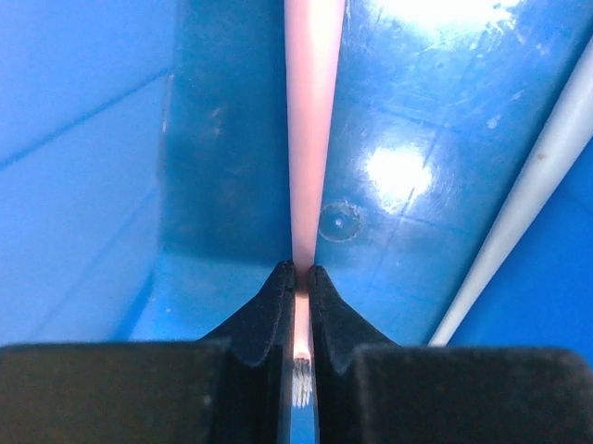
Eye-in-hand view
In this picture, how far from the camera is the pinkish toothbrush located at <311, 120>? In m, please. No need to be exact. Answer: 0.10
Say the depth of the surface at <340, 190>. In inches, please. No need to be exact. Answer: 5
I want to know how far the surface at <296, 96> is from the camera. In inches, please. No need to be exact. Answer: 4
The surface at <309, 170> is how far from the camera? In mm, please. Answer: 114
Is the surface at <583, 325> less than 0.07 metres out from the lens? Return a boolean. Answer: false
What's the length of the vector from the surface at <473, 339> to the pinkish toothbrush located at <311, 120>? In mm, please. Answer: 108
